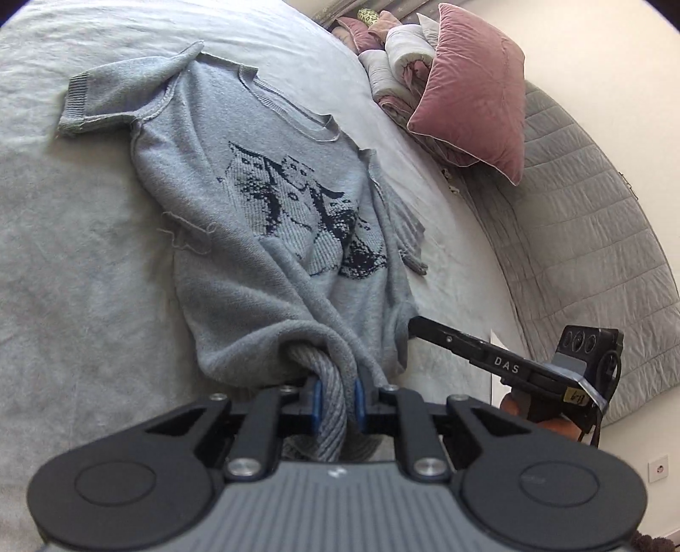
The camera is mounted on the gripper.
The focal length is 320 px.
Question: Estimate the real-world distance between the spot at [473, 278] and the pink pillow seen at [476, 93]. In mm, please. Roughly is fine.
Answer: Measured in 3D, the distance from the spot at [473, 278] to the pink pillow seen at [476, 93] is 557 mm.

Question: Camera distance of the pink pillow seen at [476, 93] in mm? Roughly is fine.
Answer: From the lens, the pink pillow seen at [476, 93] is about 716 mm away.

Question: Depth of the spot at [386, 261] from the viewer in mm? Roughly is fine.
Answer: The spot at [386, 261] appears at a camera distance of 366 mm.

